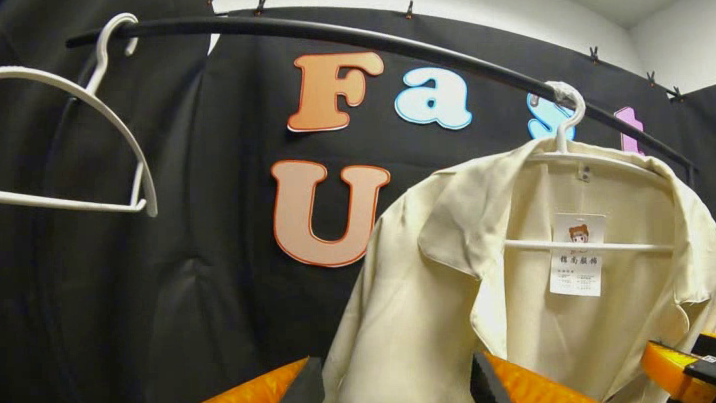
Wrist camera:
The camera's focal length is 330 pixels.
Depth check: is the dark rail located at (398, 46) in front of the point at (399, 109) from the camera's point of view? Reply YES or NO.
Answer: YES
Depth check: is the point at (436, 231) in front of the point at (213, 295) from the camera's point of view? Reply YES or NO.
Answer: YES
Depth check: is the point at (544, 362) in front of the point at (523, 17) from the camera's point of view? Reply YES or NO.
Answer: YES
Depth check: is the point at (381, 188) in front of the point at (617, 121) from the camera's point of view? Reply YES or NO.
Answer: NO
